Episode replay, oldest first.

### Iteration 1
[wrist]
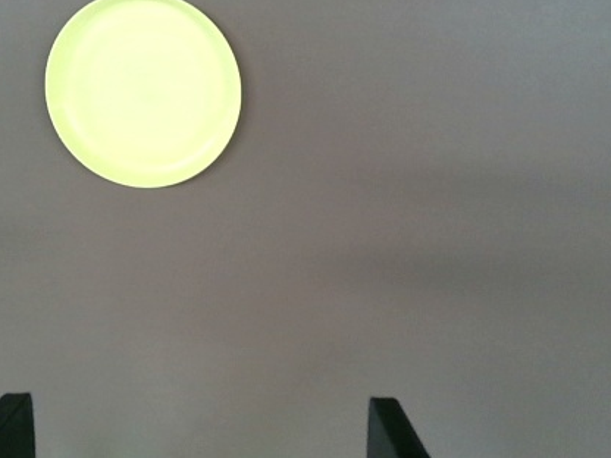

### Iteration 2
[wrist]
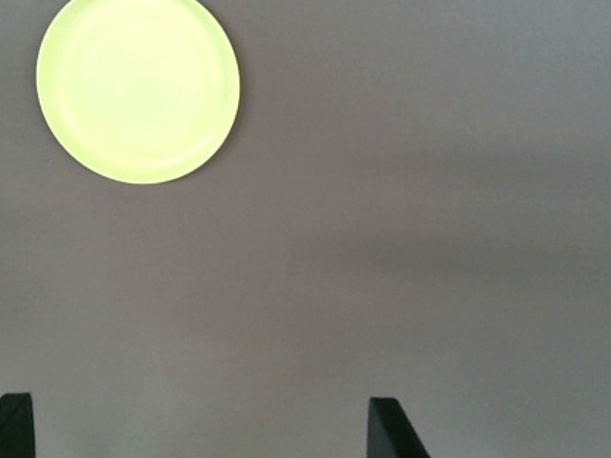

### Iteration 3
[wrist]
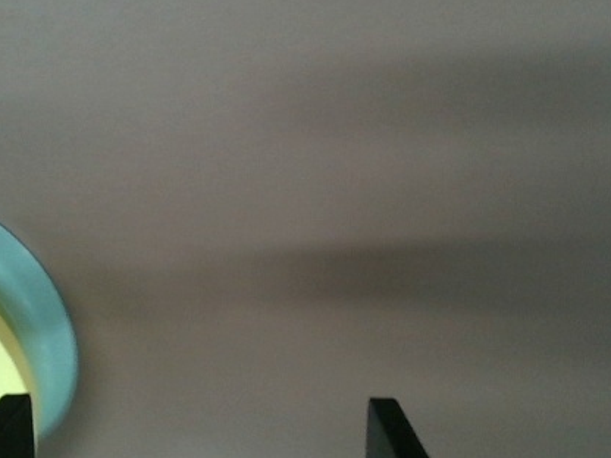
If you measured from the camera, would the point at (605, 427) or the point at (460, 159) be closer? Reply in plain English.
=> In this photo, of the point at (605, 427) and the point at (460, 159), the one closer to the camera is the point at (460, 159).
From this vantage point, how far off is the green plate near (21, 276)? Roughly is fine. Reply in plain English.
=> In this image, the depth of the green plate near (21, 276) is roughly 277 mm.
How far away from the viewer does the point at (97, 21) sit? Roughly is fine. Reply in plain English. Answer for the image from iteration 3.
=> The distance from the camera to the point at (97, 21) comes out to 242 mm.
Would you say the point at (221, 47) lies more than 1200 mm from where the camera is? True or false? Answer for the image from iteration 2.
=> false
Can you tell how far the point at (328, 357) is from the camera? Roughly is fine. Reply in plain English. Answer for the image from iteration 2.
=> The z-distance from the camera to the point at (328, 357) is 641 mm.
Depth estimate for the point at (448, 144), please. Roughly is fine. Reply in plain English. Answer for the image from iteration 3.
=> The point at (448, 144) sits 254 mm from the camera.
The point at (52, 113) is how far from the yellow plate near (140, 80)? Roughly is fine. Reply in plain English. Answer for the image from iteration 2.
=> The vector from the yellow plate near (140, 80) to the point at (52, 113) has a length of 88 mm.
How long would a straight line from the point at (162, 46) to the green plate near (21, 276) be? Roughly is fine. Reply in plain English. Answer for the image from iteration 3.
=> Between the point at (162, 46) and the green plate near (21, 276), the distance is 138 mm.
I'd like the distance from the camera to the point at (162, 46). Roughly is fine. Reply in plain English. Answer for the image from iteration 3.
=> In camera coordinates, the point at (162, 46) has a depth of 245 mm.
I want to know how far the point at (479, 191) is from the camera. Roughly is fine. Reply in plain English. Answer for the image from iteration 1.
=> The distance from the camera to the point at (479, 191) comes out to 603 mm.
